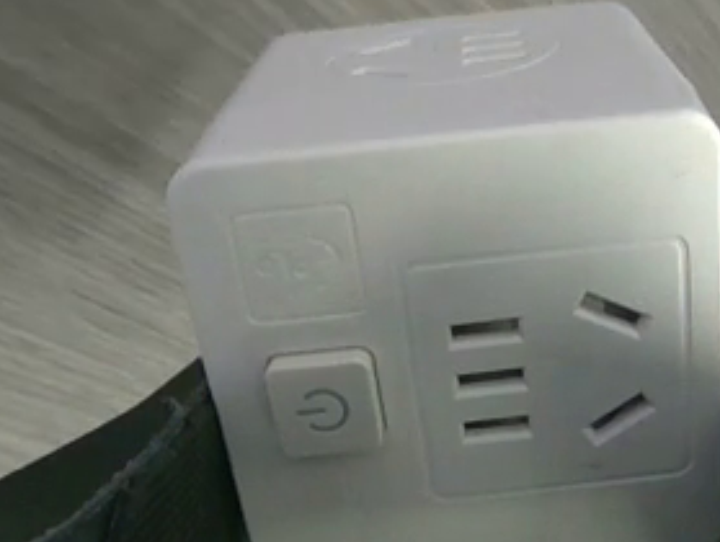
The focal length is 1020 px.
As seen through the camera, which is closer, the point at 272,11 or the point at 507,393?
the point at 507,393

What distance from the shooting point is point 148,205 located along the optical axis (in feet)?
0.69

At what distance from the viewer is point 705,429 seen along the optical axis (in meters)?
0.11

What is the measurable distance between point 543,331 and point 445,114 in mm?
26

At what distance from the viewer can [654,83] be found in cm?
11.1

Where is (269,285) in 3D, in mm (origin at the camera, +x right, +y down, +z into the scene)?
(-9, 1, 109)

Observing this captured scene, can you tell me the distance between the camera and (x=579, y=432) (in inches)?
4.46

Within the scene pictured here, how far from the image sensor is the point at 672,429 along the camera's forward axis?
0.11 m

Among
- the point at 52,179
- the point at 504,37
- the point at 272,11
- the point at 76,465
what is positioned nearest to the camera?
the point at 76,465

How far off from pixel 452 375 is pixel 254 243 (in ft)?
0.09

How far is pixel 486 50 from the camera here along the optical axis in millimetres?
134

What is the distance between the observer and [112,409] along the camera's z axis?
0.21 meters

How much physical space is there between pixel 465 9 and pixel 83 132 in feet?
0.35

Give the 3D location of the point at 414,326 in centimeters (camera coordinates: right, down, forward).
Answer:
(0.6, 0.6, 11.0)

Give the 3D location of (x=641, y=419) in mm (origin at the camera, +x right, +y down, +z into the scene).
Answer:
(32, 17, 112)

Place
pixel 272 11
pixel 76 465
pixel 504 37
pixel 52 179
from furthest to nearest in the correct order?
pixel 272 11, pixel 52 179, pixel 504 37, pixel 76 465

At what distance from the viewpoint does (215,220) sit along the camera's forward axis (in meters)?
0.11

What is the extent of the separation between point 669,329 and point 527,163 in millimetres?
25

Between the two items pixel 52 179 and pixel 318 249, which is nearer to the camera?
pixel 318 249

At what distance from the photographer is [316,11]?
0.23 metres

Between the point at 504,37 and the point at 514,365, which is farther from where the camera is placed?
the point at 504,37

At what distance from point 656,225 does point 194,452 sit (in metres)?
0.06
